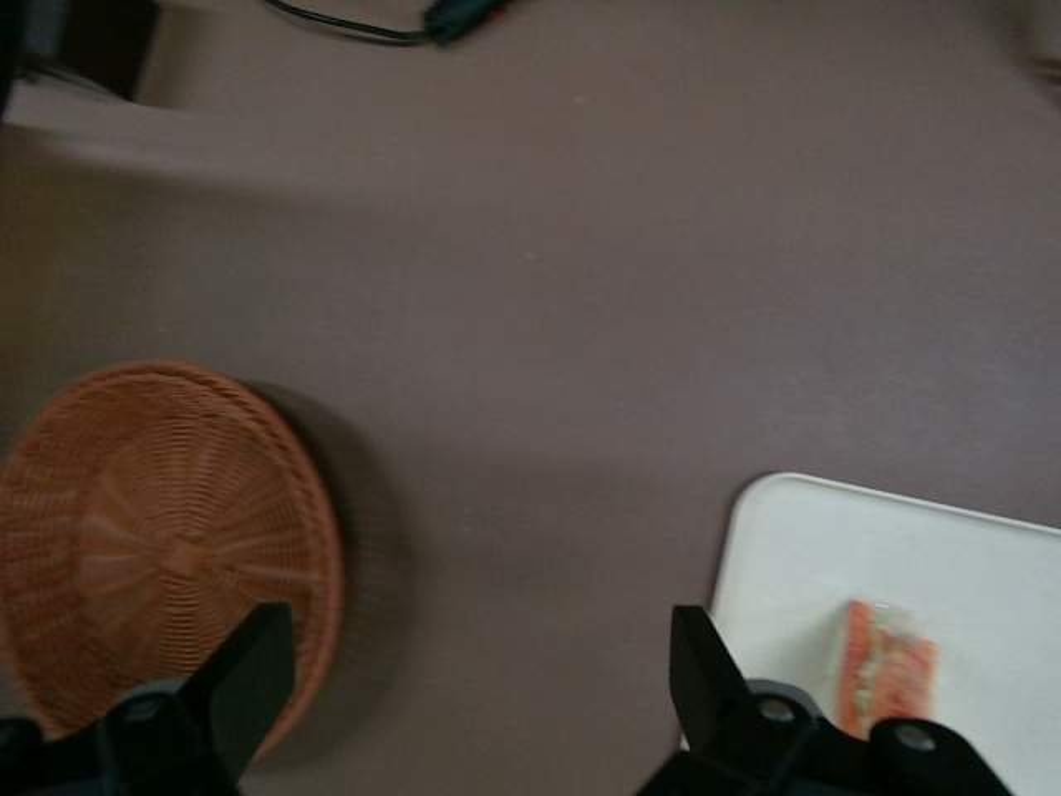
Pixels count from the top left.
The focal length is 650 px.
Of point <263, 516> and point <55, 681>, point <55, 681> is higher.
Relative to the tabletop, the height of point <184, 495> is 1.8 centimeters.
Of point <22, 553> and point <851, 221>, point <22, 553> is higher.
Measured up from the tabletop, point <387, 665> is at 0.0 centimeters.
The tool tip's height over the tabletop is 27.7 centimeters.
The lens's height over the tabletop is 43.6 centimeters.
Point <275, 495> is 1.7 centimeters above the tabletop.
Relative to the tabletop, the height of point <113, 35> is 3.0 centimeters.
